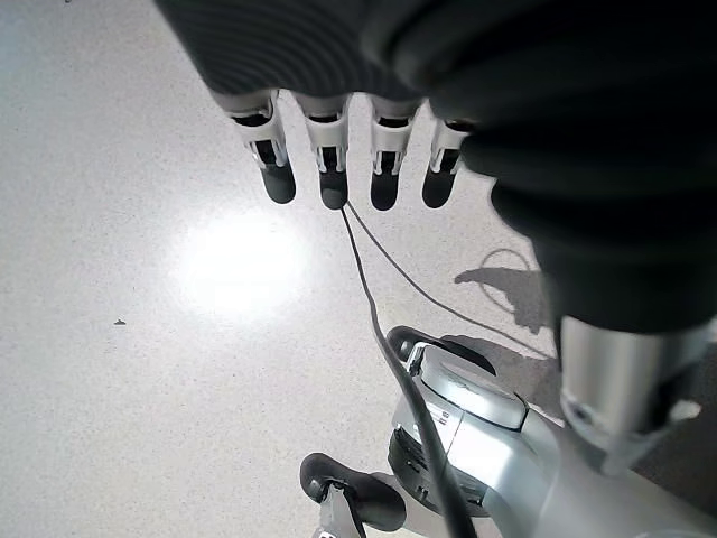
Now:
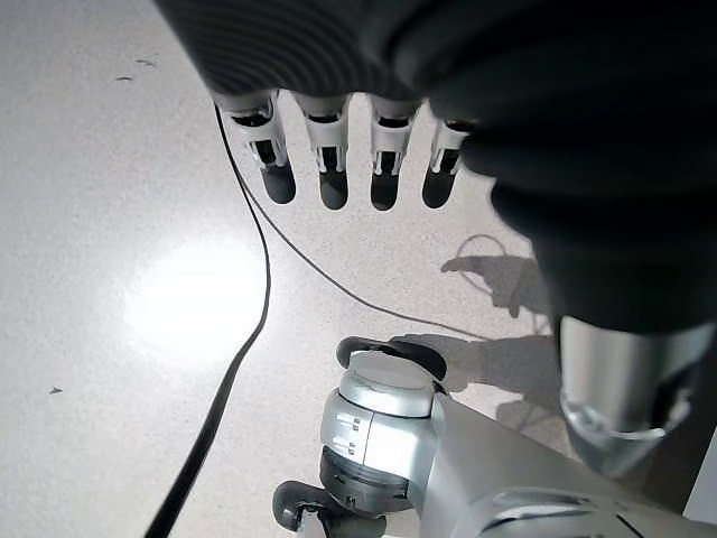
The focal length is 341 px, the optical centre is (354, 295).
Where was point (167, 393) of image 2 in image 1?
[220, 345]
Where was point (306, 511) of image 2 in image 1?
[333, 487]
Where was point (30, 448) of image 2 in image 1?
[88, 371]
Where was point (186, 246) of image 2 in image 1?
[261, 207]
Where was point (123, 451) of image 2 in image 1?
[171, 391]
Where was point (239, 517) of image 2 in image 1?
[266, 476]
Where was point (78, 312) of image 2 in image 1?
[152, 253]
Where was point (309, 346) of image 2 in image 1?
[361, 328]
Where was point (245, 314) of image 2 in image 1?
[305, 284]
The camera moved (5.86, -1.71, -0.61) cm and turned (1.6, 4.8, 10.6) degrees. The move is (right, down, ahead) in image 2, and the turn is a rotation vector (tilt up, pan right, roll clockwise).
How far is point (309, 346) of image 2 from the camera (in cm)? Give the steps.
Match in image 1: (361, 328)
Lens distortion: small
Corrected for the turn = (361, 328) rotated by (-1.6, -4.8, -10.6) degrees = (339, 338)
Disparity in x = 339 - 309 = 30 px
Pixels from centre = 339 - 354 = -15 px
Depth = (focal length * move right - pixels from centre * move ahead) / disparity = (341 * 5.86 - (-15) * (-0.61)) / 30 = (1998.26 - 9.15) / 30 = 1989.11 / 30 = 66.3 cm
